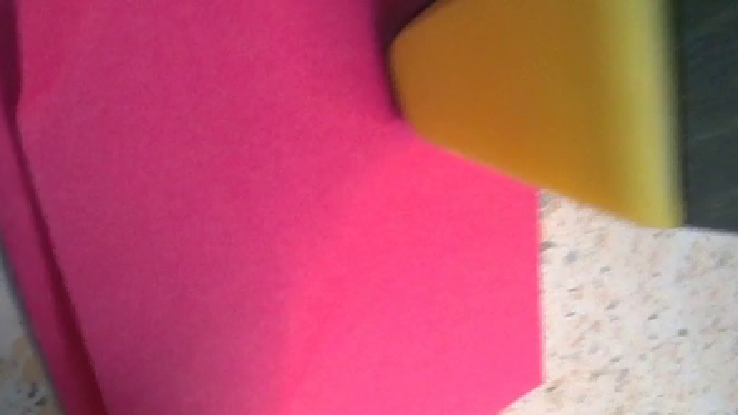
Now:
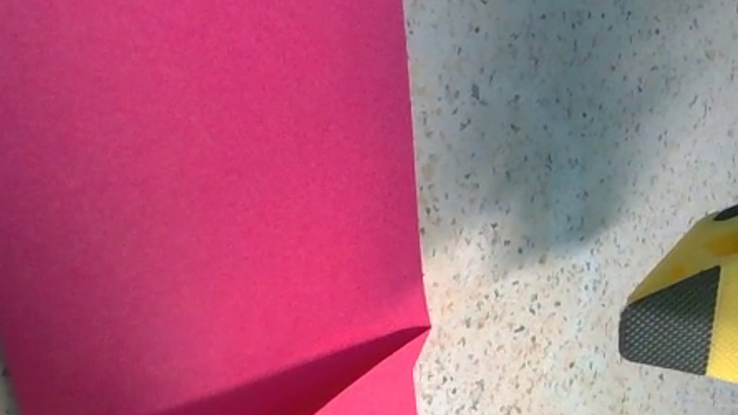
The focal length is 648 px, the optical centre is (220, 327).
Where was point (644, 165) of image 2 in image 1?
out of view
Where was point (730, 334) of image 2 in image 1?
out of view
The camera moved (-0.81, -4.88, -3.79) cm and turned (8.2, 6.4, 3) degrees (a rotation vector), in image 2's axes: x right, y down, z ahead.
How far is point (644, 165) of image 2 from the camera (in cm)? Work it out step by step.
Match in image 1: out of view, so can't triangulate
Estimated depth ≈ 22.6 cm
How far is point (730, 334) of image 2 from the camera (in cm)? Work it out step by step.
Match in image 1: out of view, so can't triangulate
Estimated depth ≈ 14.9 cm
